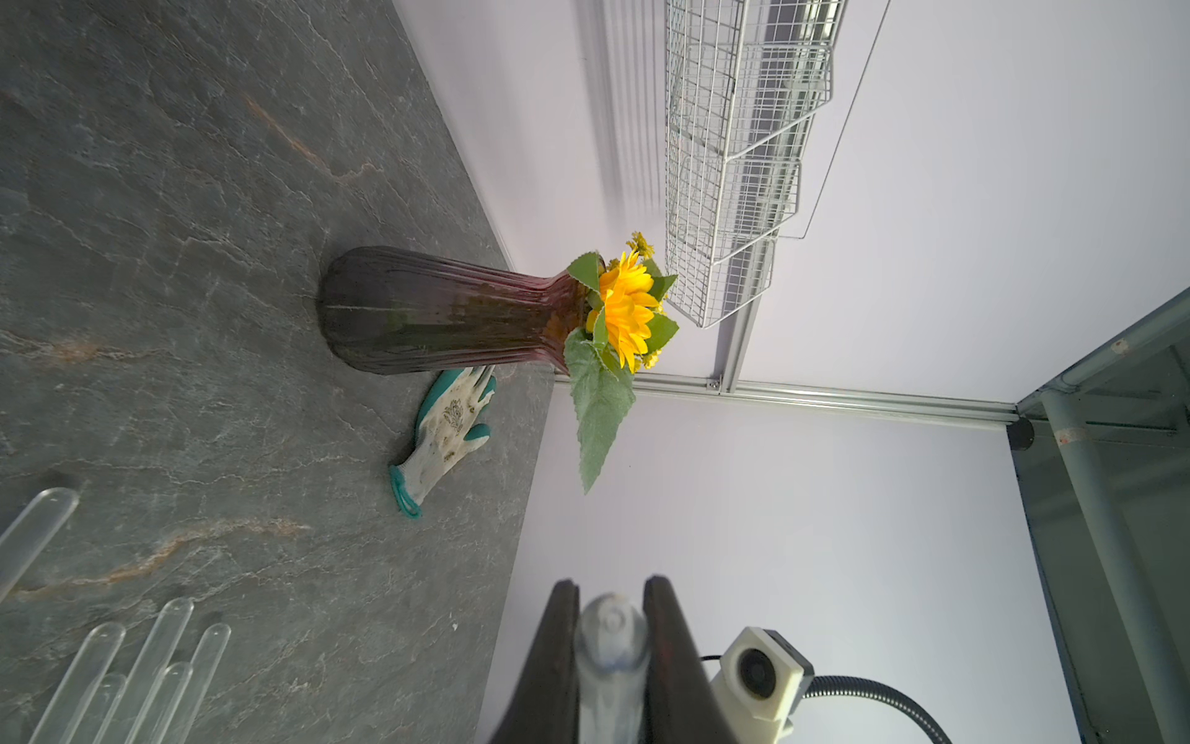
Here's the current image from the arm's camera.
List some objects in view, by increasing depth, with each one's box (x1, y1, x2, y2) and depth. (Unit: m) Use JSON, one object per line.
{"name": "yellow flower", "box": [586, 250, 659, 368], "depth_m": 0.260}
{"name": "purple glass vase", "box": [318, 246, 588, 374], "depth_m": 0.320}
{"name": "white and green glove", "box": [390, 366, 496, 519], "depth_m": 0.486}

